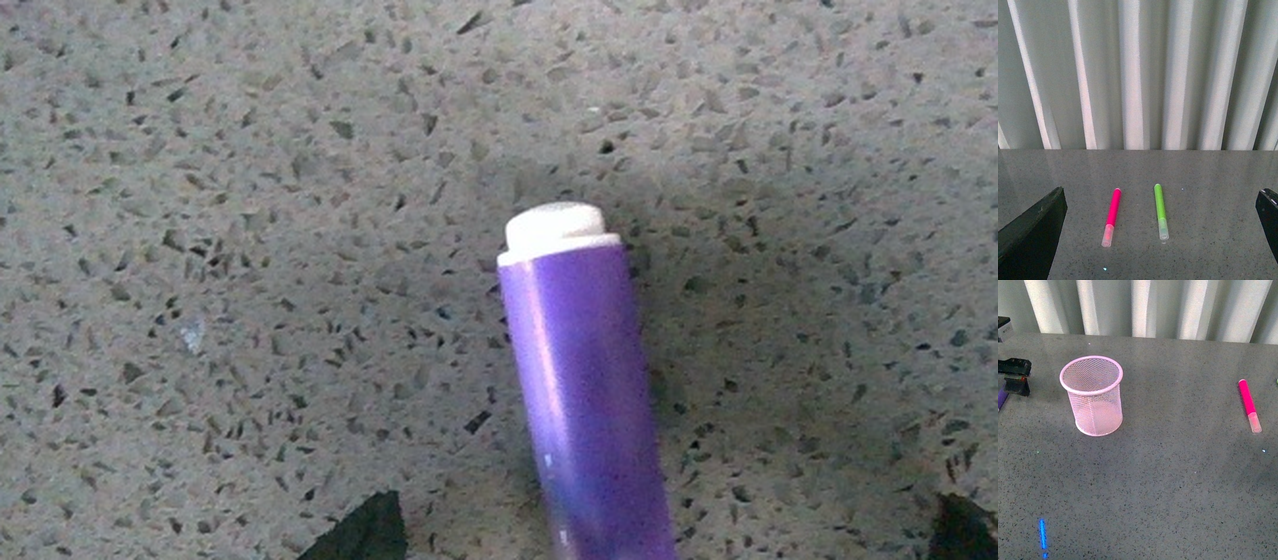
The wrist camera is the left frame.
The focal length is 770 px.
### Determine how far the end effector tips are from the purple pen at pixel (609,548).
1.1 centimeters.

